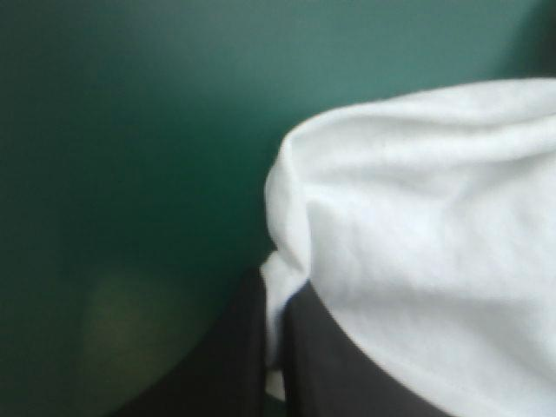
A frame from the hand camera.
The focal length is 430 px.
The estimated depth of the surface at x=455, y=29 from the camera is 11 cm.
Straight-line distance, the surface at x=98, y=345 to the surface at x=307, y=20: 11 cm.
A string stretched from the surface at x=455, y=29 to the surface at x=328, y=69 would measure 4 cm.
The range from the camera to the surface at x=262, y=347 is 9 cm.
The direct distance between the surface at x=108, y=44 and the surface at x=262, y=347 works out to 8 cm.
The range from the camera to the surface at x=247, y=163 is 12 cm.
